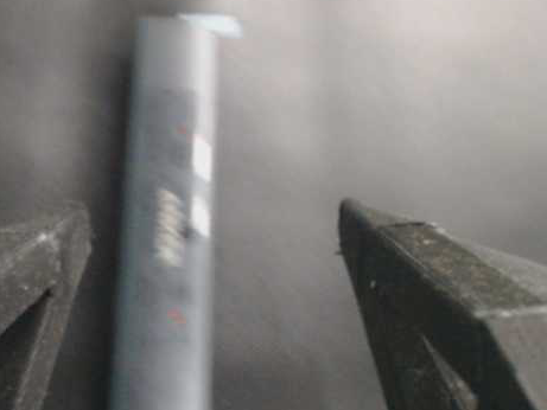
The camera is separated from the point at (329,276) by 9.6 in.
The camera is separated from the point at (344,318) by 9.6 in.
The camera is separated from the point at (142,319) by 8.3 in.
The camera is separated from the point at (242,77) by 9.9 in.
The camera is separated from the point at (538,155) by 10.6 in.
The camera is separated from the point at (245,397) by 9.1 in.
